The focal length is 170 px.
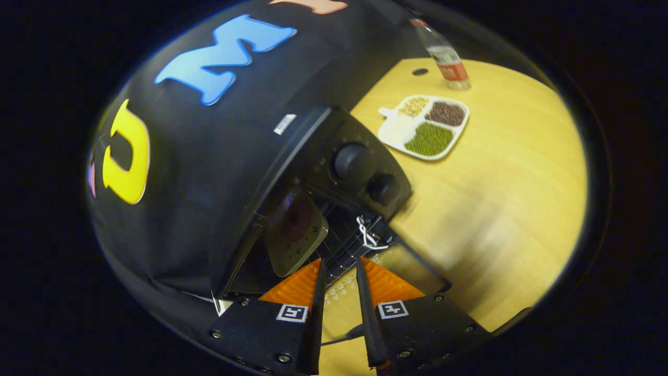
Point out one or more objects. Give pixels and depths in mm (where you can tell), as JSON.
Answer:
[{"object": "open electric oven", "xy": [334, 172], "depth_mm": 150}, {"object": "glass door", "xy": [386, 266]}]

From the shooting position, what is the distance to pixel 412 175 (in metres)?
0.25

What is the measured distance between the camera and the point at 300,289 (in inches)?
3.45

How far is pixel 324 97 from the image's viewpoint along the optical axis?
40.4 centimetres

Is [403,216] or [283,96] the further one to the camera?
[283,96]

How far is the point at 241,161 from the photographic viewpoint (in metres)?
0.39

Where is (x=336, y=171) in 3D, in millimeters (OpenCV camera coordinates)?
(1, -21, 148)

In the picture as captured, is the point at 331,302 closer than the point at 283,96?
Yes

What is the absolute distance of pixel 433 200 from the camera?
211mm

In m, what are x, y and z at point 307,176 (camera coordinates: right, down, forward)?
(-0.024, -0.015, 0.142)

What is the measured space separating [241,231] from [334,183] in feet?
0.36

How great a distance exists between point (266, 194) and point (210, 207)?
0.39 meters

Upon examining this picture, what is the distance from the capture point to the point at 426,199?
0.723 feet

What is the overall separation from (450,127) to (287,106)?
38.2 centimetres

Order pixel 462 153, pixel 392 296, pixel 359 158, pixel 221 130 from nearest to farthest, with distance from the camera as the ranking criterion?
pixel 392 296 → pixel 359 158 → pixel 462 153 → pixel 221 130

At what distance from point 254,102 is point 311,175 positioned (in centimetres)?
35.8

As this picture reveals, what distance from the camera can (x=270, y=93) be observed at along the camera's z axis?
336mm

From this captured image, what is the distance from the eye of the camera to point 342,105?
439 millimetres
